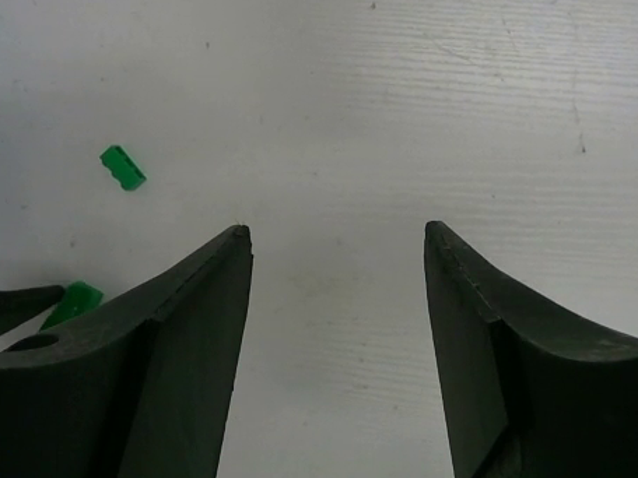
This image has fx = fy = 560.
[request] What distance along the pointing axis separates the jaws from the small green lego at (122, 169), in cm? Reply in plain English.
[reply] The approach-axis offset between the TCP and the small green lego at (122, 169) is 10.0 cm.
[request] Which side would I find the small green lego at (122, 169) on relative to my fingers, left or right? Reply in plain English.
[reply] With respect to the fingers, the small green lego at (122, 169) is located on the left.
